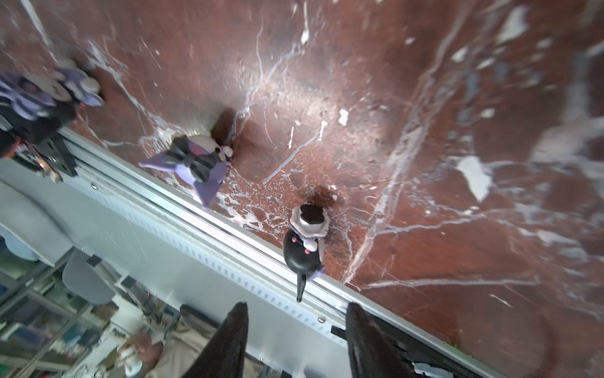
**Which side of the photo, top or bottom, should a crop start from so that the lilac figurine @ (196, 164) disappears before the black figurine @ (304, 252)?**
top

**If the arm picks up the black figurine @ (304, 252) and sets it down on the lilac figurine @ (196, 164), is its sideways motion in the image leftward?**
yes

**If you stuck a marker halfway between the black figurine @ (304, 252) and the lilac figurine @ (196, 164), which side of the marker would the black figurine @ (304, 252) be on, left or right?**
right

